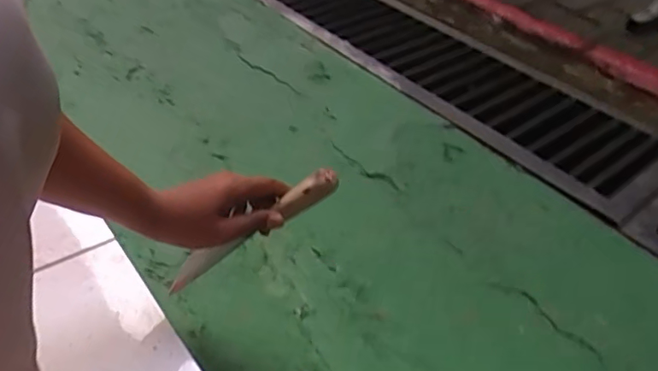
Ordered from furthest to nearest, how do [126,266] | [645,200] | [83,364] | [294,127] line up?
[294,127] → [645,200] → [126,266] → [83,364]

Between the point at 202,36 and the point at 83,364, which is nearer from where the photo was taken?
the point at 83,364

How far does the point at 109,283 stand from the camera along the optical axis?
21.58 inches

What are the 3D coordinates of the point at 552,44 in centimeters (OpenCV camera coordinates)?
(53.1, -33.6, 125.8)

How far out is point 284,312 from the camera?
0.647 metres

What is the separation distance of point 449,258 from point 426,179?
160 millimetres

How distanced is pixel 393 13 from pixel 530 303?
89.7cm

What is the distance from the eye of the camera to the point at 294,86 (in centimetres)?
111.3

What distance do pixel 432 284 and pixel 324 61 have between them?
0.634m

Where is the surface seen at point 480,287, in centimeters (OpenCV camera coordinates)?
(20.5, 13.8, 71.4)

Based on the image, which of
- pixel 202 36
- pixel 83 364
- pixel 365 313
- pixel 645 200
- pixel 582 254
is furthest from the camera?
pixel 202 36

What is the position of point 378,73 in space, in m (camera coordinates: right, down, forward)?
(0.107, -0.240, 1.137)

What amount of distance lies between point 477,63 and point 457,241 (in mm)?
583

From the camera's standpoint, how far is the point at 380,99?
1057mm

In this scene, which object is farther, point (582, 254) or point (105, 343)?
point (582, 254)

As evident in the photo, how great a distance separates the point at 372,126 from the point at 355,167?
11.9 centimetres

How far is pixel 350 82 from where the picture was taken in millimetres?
1106

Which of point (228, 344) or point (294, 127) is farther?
point (294, 127)

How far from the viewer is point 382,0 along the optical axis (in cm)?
145.0

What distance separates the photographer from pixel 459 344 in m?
0.643

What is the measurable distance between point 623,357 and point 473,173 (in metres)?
0.356

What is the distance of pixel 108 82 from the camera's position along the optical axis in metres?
1.021

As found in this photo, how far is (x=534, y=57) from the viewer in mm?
1256
